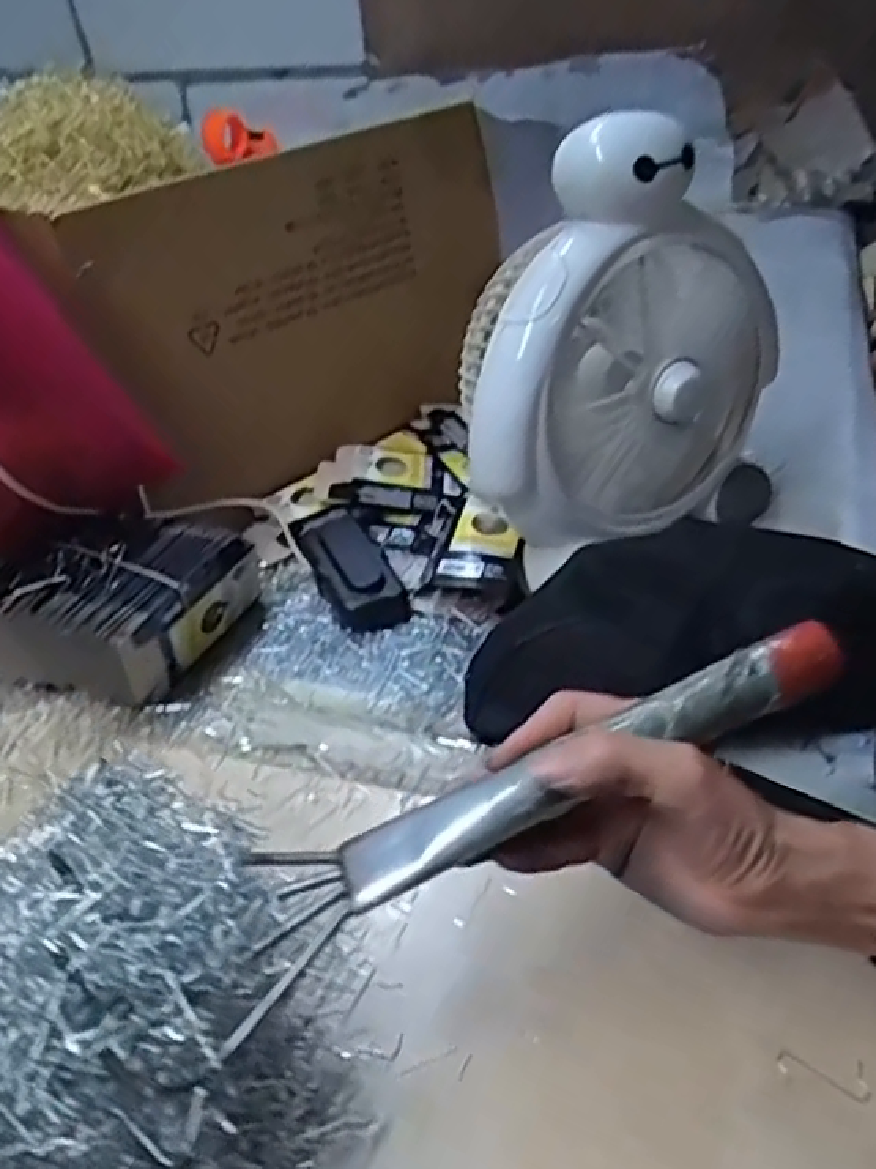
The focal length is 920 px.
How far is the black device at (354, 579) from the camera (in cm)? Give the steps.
Edge pixels: (318, 517), (385, 629)
Physical size ≈ 9.3 cm
Apparent size = √((385 - 318)² + (629 - 517)²) = 131 px
Distance from the camera = focal length × physical size / apparent size = 920 × 9.3 / 131 = 65.3 cm
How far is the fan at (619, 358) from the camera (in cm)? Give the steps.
Edge pixels: (619, 111), (619, 538)
Physical size ≈ 27.9 cm
Apparent size = 538 - 111 = 427 px
Distance from the camera = focal length × physical size / apparent size = 920 × 27.9 / 427 = 60.1 cm
